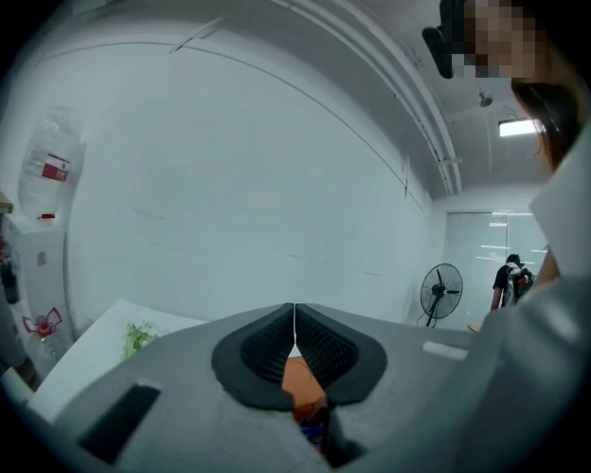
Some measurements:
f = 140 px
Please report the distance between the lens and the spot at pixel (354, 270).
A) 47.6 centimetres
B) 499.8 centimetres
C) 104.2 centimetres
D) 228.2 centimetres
C

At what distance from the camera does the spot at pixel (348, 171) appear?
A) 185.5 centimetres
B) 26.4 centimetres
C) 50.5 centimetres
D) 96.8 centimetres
D

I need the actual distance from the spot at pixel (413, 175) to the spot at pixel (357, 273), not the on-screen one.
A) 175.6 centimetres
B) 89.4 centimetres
A

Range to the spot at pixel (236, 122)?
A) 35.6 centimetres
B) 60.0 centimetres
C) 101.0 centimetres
B

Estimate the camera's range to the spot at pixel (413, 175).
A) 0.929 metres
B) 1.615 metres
B

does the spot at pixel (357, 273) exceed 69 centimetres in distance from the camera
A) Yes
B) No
A

